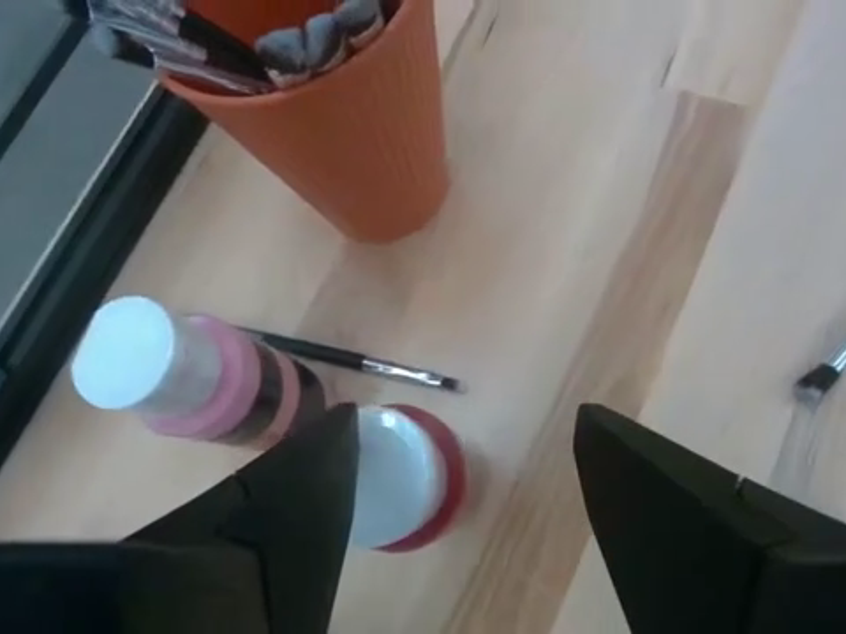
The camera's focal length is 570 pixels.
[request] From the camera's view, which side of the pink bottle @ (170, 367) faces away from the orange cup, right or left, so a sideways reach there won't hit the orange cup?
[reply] Left.
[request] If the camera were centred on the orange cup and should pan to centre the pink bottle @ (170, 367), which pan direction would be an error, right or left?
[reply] Right.
